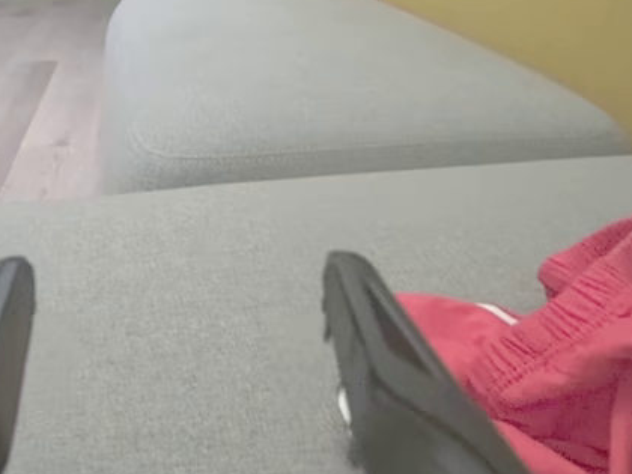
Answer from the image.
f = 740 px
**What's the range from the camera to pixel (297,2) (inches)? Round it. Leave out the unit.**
52

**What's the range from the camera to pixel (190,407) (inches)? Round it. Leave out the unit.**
12

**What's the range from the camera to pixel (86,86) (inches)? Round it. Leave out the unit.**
85

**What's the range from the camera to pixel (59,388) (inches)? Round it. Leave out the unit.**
13

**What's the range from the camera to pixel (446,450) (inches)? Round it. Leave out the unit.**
3

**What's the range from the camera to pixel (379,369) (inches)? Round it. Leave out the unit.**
3

